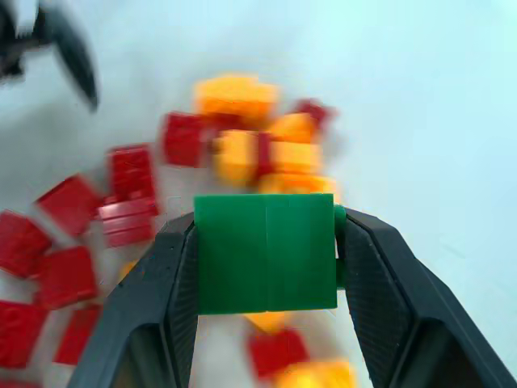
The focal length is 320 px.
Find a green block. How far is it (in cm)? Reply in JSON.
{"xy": [268, 260], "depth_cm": 8.9}
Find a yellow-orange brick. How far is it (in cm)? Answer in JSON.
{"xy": [236, 155], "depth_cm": 19.6}
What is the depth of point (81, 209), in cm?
18.8
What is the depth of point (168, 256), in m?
0.07
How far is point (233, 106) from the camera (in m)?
0.22
